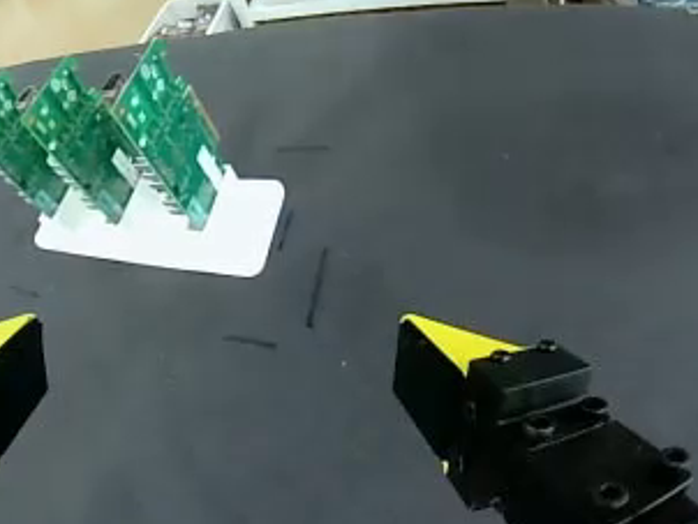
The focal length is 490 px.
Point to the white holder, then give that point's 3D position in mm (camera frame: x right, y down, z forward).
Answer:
[165,231], at (-140, -21, 355)

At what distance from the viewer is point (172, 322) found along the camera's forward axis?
32.0cm

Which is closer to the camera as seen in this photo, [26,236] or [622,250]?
[622,250]

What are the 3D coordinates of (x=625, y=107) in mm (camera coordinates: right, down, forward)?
(227, -105, 331)

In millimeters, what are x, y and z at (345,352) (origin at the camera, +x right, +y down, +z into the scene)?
(-1, 54, 290)

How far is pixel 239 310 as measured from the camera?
0.316 meters

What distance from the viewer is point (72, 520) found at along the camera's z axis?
251 mm

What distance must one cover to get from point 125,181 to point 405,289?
219 mm

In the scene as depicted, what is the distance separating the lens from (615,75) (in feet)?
1.141

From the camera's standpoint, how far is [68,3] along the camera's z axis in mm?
2293

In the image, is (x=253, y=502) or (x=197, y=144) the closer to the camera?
(x=253, y=502)

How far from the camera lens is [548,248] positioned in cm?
29.5

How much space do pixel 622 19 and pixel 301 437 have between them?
0.445 m

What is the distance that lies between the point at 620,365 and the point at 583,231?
91 millimetres

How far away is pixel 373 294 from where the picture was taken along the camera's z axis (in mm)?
305

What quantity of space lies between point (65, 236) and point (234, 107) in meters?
0.194

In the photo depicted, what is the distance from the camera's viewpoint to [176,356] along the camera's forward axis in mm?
306

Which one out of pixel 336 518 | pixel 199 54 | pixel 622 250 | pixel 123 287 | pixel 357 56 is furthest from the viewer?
pixel 199 54
